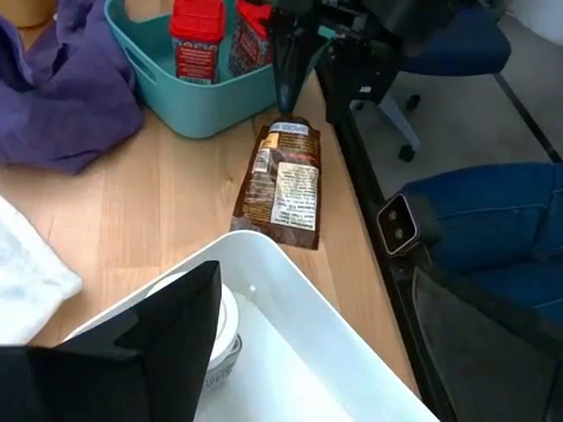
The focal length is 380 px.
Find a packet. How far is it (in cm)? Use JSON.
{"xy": [276, 210], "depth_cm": 34.9}
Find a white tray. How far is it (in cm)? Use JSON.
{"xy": [310, 375], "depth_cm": 27.9}
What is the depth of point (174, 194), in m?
0.344
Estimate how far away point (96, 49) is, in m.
0.336
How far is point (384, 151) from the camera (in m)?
1.610
